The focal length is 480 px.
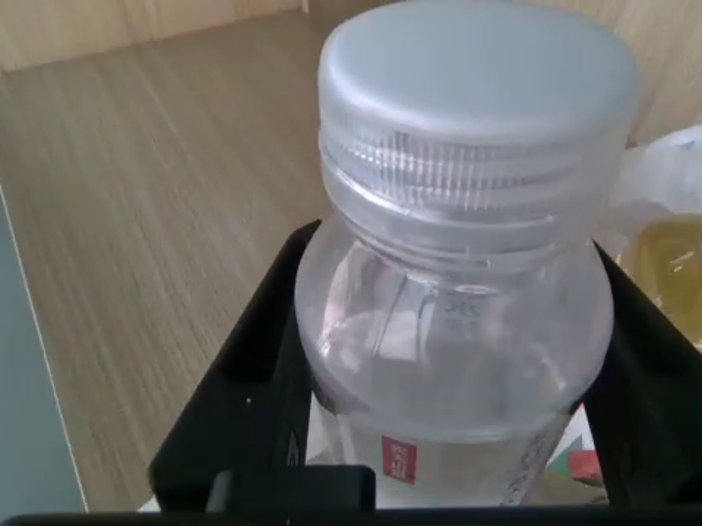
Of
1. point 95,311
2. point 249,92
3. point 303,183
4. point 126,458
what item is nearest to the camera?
point 126,458

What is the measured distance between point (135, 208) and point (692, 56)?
42.6 cm

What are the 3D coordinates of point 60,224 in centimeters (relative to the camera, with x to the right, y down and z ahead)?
(-20.4, -2.8, 35.4)

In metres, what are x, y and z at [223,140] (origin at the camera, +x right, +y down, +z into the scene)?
(-0.108, -0.104, 0.416)

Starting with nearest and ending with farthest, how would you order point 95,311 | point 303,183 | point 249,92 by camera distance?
point 95,311 → point 303,183 → point 249,92

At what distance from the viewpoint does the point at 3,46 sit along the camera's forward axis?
45.4 centimetres

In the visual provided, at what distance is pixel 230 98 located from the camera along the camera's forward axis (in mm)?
457

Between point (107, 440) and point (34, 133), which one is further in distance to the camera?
point (34, 133)

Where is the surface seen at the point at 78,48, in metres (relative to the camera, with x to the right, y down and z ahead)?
(-0.262, -0.208, 0.481)

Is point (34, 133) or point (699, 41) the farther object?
point (34, 133)

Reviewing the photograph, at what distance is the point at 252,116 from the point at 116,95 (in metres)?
0.13

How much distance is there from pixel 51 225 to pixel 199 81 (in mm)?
207

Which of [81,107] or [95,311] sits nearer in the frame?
[95,311]

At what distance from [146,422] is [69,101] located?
1.101 ft

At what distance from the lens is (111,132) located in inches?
16.72

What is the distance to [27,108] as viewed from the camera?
17.51 inches

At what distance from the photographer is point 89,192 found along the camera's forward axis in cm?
37.6

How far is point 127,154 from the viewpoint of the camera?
0.40m

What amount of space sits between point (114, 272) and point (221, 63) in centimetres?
27.7

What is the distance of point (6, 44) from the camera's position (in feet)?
1.49

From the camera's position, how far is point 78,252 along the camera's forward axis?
33.7cm

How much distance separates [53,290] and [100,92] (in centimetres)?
23.3

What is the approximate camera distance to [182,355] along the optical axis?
28.4 centimetres
